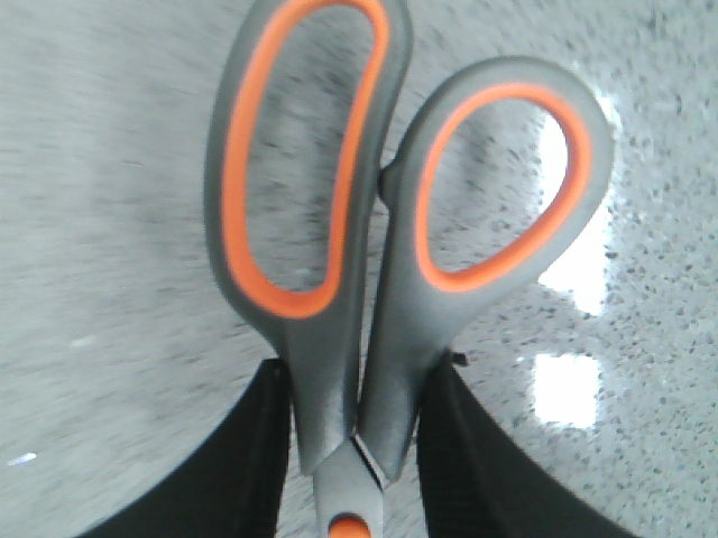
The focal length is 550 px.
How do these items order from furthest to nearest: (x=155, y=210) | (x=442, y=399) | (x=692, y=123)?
(x=155, y=210) > (x=692, y=123) > (x=442, y=399)

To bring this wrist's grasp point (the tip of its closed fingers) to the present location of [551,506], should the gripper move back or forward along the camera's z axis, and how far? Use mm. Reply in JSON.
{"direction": "back", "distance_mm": 48}

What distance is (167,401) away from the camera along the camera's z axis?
20.7cm

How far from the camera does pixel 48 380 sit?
0.700ft

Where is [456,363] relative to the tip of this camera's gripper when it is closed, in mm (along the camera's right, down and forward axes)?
(33, 6, 69)

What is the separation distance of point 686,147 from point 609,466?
10.6 centimetres

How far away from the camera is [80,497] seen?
0.218m

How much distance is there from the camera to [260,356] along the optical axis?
19.9 centimetres

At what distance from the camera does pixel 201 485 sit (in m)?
0.071

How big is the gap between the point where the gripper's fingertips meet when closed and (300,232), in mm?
86

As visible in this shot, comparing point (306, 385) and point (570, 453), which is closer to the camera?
point (306, 385)

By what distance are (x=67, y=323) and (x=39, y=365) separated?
0.022 m

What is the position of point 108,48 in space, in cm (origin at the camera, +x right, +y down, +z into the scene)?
(-8.7, -6.8, 19.3)

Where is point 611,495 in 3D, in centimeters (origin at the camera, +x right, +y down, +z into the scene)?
(8.4, 8.4, 18.7)

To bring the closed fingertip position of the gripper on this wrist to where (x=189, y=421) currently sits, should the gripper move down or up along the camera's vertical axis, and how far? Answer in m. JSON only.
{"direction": "down", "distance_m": 0.032}

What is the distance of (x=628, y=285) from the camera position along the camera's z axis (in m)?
0.178

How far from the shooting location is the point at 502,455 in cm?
8.0

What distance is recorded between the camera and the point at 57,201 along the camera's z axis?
20.3 cm

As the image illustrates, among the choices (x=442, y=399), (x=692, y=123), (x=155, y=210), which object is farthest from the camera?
(x=155, y=210)

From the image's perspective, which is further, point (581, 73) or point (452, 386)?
point (581, 73)

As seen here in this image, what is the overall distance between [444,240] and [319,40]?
77 mm

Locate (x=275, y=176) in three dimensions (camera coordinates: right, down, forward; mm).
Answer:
(-29, -24, 190)

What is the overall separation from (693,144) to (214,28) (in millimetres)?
156

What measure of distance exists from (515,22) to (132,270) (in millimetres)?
155

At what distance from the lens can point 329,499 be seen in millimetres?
112

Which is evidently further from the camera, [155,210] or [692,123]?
[155,210]
